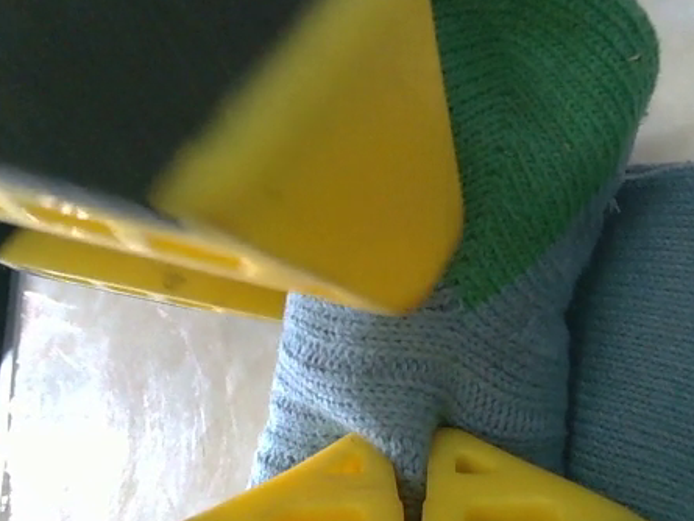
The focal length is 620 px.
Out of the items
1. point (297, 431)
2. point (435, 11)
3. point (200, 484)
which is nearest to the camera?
point (435, 11)

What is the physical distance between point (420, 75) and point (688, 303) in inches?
2.25

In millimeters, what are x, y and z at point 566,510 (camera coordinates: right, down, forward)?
(25, 29, 69)

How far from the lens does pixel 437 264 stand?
75 mm

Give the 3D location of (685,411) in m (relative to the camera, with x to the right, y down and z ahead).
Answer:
(0.049, 0.022, 0.085)

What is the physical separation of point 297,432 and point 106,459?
126mm

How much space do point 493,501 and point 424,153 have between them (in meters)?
0.04

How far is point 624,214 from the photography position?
0.318 feet

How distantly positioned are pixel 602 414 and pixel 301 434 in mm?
46

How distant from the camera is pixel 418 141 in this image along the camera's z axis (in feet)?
0.21

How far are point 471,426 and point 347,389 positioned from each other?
0.061 ft

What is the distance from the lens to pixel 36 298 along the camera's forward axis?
0.874ft

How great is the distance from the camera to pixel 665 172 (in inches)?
3.73

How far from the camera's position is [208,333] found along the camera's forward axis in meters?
0.18

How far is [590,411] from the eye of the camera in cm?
9.3

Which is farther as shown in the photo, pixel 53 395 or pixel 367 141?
pixel 53 395

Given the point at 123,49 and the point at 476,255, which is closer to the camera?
the point at 123,49

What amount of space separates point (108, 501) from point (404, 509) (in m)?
0.14

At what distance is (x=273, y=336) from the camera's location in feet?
0.54

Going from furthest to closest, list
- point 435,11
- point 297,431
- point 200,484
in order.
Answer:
point 200,484
point 297,431
point 435,11

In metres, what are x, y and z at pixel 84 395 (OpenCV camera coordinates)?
(-0.087, 0.045, 0.214)

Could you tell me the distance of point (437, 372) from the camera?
83 millimetres

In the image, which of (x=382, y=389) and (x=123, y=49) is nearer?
(x=123, y=49)
